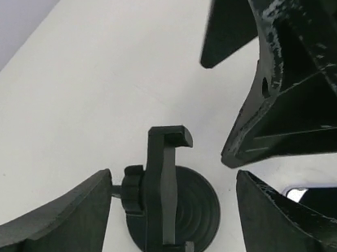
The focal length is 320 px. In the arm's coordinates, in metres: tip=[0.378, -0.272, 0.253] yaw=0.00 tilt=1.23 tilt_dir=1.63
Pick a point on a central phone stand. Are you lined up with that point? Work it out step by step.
Central phone stand: at (168, 206)
Going straight down, the gripper lands at: (212, 222)
Gap right in the image ≈ -0.011 m
Gap up in the image ≈ -0.006 m (measured in the arm's xy plane; from this camera angle, the point appears above the landing spot)
Image right, in the arm's axes = (cos(yaw), sin(yaw)) = (cos(0.00), sin(0.00)) = (1.000, 0.000)
Image up, in the arm's axes = (-sin(yaw), cos(yaw)) = (0.000, 1.000)
Move = gap right × image right + gap up × image up = -0.011 × (1.000, 0.000) + (-0.006) × (0.000, 1.000) = (-0.011, -0.006) m
Goal = tip + move = (0.378, -0.272) + (-0.011, -0.006) = (0.367, -0.278) m
Distance to move = √((-0.011)² + (-0.006)²) = 0.013 m
Lined up (within 0.02 m)? 0.013 < 0.02, so yes
